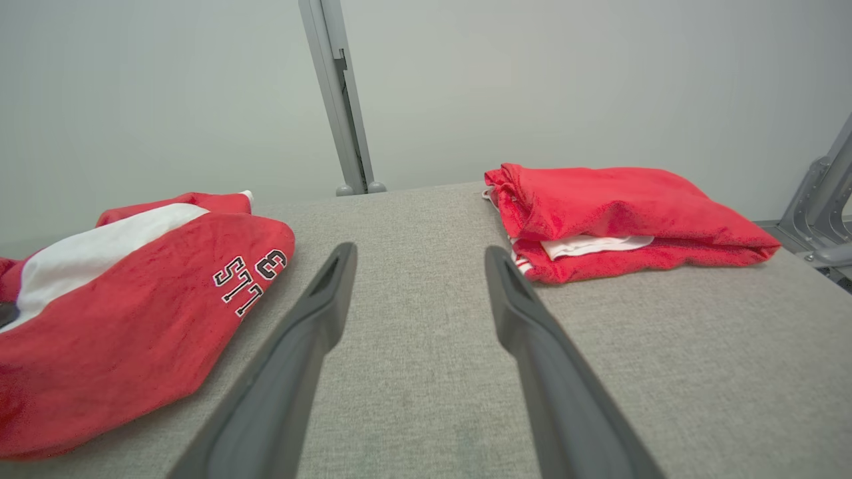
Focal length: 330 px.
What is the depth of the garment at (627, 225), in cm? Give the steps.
Real size ≈ 19.9 cm
Endpoints: (502, 222), (762, 230)
Size in pixels = √((762 − 502)² + (230 − 222)²) = 260 px
Distance = focal length × real size ÷ size in pixels = 330 × 19.9 ÷ 260 = 25.3 cm
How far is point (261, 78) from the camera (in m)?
0.584
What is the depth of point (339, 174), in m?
0.698
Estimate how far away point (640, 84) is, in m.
0.601
